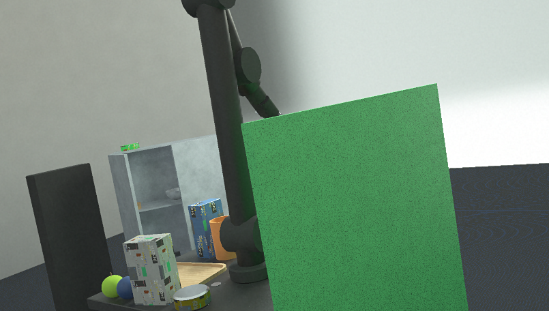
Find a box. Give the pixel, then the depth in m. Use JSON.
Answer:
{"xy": [202, 225], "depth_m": 1.485}

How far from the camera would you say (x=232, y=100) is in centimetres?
121.5

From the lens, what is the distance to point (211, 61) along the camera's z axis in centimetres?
120.6

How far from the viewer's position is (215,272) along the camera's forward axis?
1322 millimetres

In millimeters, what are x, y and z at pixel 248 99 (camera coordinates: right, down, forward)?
(-72, -156, 1363)

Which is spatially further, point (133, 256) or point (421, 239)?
point (421, 239)

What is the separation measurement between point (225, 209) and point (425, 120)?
1.330 metres

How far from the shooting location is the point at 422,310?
1.346 meters

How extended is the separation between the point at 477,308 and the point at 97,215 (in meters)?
1.944

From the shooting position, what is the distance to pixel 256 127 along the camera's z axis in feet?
2.820

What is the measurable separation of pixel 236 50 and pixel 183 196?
4.224ft

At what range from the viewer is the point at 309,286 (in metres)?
0.949

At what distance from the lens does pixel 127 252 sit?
1.192 metres

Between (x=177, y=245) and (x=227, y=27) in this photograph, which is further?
(x=177, y=245)

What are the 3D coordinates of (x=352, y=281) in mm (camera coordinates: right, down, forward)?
(169, 273, 1072)

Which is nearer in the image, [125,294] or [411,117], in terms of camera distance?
[125,294]

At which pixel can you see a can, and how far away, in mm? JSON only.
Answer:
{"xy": [191, 298], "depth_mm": 1103}

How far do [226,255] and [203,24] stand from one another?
66.3 cm

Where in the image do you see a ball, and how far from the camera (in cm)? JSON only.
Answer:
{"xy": [125, 288], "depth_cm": 123.8}

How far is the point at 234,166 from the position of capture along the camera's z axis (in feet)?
4.006
